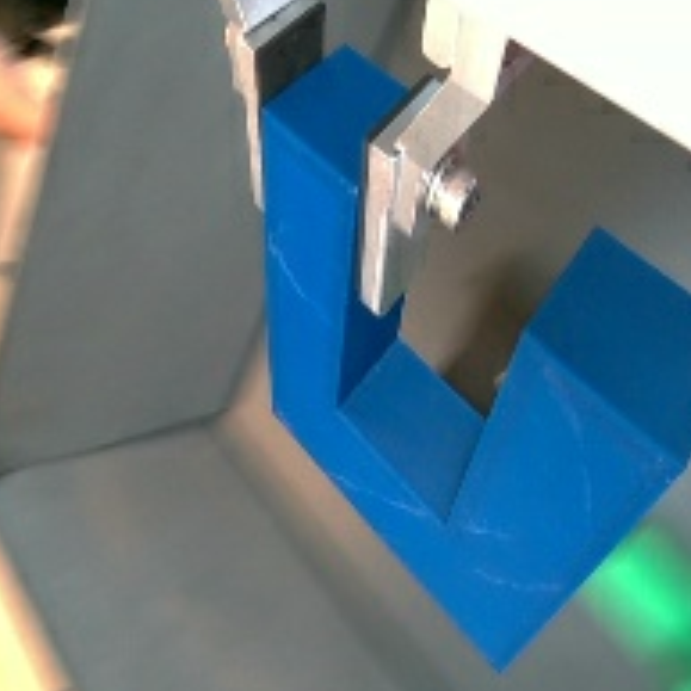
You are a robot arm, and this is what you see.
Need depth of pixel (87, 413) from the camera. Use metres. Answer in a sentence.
Seen from the camera, pixel (87, 413) lies at a depth of 0.490m.
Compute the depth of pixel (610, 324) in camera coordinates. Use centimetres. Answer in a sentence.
The distance between the lens and pixel (610, 324) is 10.6cm.
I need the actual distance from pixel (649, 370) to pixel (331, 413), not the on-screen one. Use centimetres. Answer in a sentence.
The estimated distance from pixel (331, 413) to pixel (649, 370) is 9.4cm.
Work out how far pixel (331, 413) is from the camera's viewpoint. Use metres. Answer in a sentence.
The depth of pixel (331, 413) is 0.175m.
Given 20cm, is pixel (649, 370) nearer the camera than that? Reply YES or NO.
YES
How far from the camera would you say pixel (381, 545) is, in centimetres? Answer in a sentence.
Seen from the camera, pixel (381, 545) lies at a depth of 45.4cm.
